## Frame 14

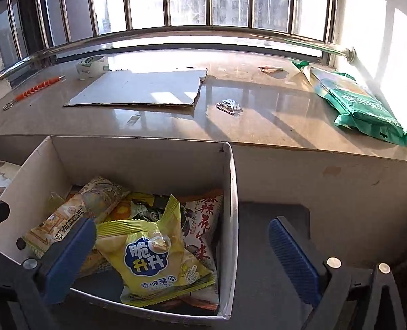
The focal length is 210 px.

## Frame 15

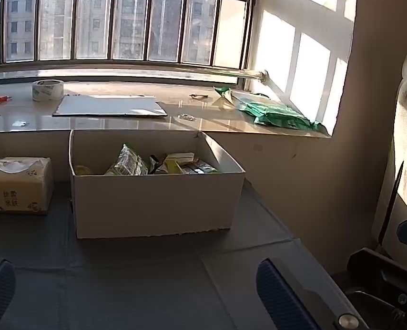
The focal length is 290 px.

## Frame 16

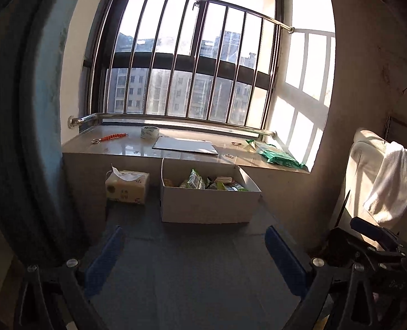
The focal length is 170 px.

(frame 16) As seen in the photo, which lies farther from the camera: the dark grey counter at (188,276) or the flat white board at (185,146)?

The flat white board, by depth.

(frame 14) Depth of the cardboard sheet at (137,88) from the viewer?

Its depth is about 0.382 m.

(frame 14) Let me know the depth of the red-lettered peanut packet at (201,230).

It's about 0.240 m away.

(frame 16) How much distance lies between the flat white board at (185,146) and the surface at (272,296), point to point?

Looks like 0.659 m.

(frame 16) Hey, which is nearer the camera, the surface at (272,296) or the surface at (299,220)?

It's the surface at (272,296).

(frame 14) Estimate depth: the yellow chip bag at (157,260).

Looks like 0.164 m.

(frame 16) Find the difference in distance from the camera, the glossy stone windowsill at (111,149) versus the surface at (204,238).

Roughly 0.179 m.

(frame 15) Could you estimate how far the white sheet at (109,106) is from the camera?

It's roughly 0.725 m from the lens.

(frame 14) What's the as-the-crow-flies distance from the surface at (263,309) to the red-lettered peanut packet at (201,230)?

approx 0.139 m

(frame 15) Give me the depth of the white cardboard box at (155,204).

Roughly 0.459 m from the viewpoint.

